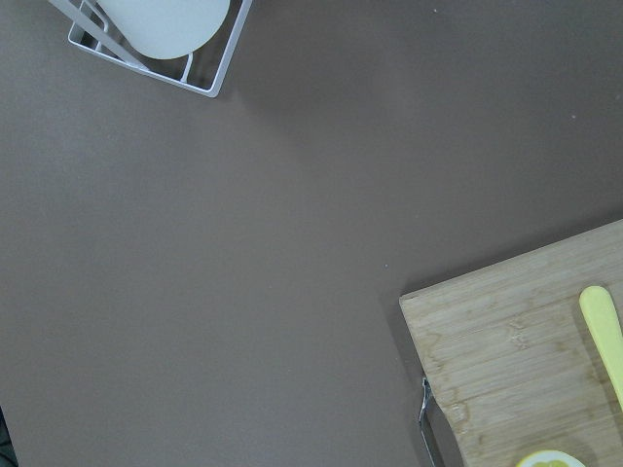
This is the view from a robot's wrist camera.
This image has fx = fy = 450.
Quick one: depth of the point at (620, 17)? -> ~343 millimetres
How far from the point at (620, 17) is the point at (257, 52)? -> ~283 millimetres
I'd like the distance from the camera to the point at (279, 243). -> ~367 millimetres
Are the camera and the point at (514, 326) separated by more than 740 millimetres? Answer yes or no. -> no
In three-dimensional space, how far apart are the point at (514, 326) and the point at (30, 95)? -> ~438 millimetres
